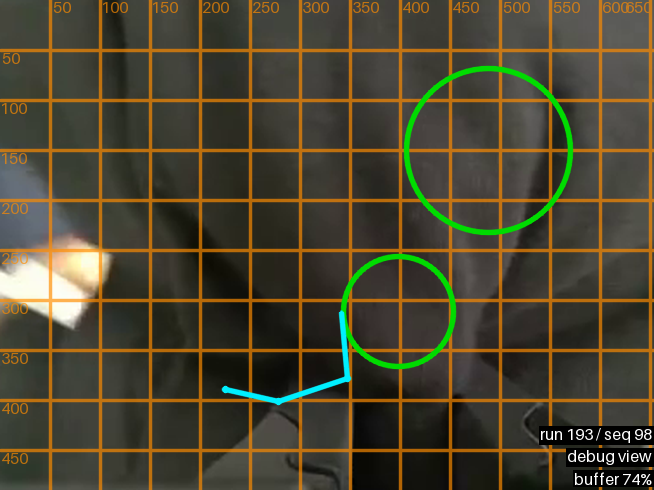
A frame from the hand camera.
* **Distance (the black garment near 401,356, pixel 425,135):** 32 mm
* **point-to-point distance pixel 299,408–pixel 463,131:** 46 mm
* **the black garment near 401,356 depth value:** 78 mm
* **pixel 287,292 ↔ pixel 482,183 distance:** 33 mm
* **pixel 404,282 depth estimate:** 79 mm
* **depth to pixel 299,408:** 73 mm
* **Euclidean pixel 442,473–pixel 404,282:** 29 mm
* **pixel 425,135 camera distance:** 81 mm
